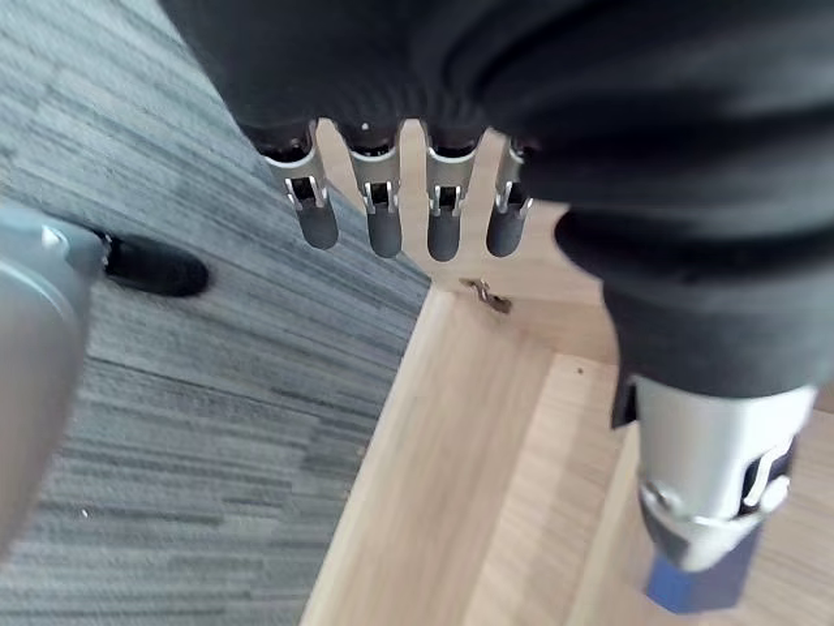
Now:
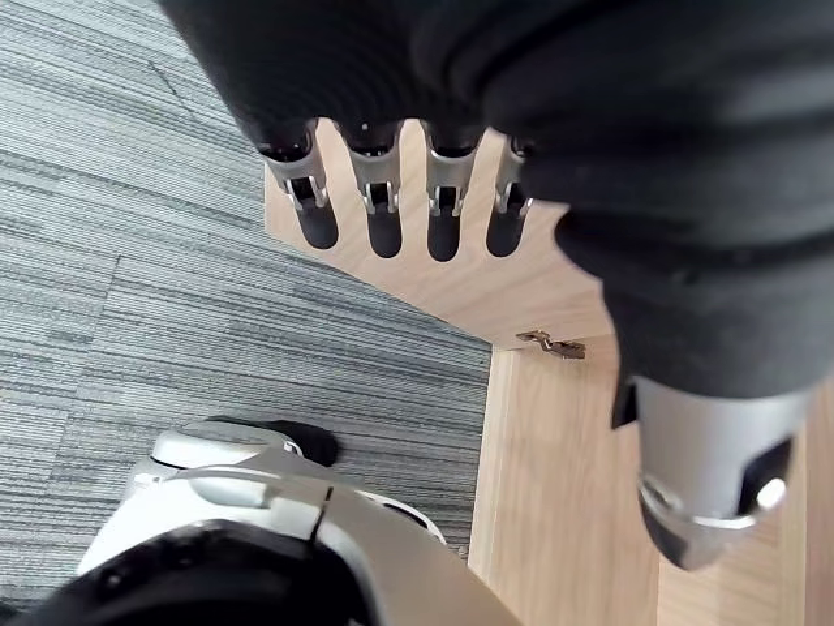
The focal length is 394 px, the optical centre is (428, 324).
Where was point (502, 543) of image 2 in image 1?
[398, 449]
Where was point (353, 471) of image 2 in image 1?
[280, 364]
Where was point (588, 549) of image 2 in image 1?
[463, 466]
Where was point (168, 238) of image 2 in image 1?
[126, 68]
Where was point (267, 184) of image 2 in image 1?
hidden
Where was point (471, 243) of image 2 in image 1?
hidden
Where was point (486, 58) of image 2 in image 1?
on the gripper
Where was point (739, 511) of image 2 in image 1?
on the gripper
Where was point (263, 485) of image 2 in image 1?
moved
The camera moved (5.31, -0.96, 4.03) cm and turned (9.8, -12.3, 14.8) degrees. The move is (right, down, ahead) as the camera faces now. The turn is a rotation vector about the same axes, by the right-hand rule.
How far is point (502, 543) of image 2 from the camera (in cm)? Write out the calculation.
Match in image 1: (398, 449)
Lens distortion: small
With the camera's turn undone = (398, 449) rotated by (-9.8, 12.3, -14.8) degrees = (529, 523)
Disparity in x = 529 - 502 = 27 px
Pixels from centre = 529 - 428 = 101 px
Depth = (focal length × move right - pixels from centre × move ahead) / disparity = (394 × 5.31 - 101 × 4.03) / 27 = (2092.14 - 407.03) / 27 = 1685.11 / 27 = 62.4 cm
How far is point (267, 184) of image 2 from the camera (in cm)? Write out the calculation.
Match in image 1: hidden, so can't triangulate
Depth by eye ≈ 41.7 cm
